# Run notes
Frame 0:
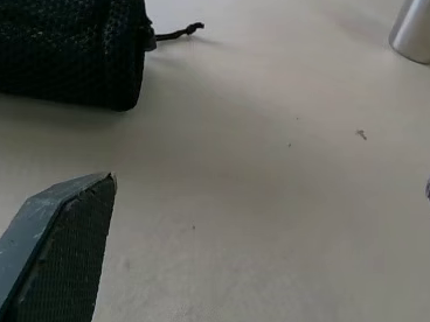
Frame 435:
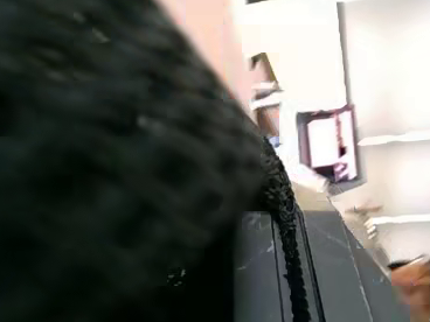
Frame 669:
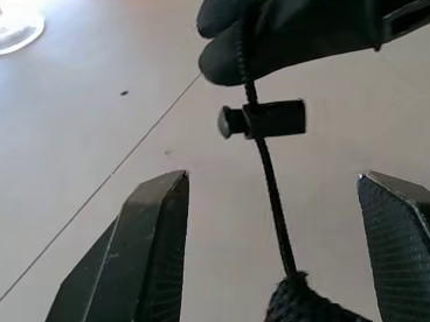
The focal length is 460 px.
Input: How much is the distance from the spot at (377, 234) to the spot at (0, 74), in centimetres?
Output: Roughly 33.9 centimetres
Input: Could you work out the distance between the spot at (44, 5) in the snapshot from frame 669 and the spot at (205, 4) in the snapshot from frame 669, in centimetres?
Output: Roughly 37.0 centimetres
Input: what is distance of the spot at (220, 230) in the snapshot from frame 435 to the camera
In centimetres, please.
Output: Roughly 7.4 centimetres
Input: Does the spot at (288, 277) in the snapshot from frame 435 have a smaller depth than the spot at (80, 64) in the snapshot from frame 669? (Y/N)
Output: Y
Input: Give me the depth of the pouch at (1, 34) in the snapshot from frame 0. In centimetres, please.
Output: Roughly 19.6 centimetres
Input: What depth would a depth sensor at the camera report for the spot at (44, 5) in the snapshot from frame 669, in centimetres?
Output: Roughly 43.2 centimetres
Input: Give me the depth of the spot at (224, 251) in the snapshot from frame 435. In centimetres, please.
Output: Roughly 7.0 centimetres
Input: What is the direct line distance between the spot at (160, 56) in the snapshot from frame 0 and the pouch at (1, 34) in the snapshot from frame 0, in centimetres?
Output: Roughly 8.8 centimetres
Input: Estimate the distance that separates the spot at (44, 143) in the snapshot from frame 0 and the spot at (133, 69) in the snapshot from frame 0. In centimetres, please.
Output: Roughly 5.6 centimetres
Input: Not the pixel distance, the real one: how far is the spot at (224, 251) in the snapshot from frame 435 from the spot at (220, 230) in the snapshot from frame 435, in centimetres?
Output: Roughly 0.5 centimetres
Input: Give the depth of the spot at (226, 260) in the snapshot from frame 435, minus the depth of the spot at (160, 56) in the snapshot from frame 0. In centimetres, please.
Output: -19.2 centimetres
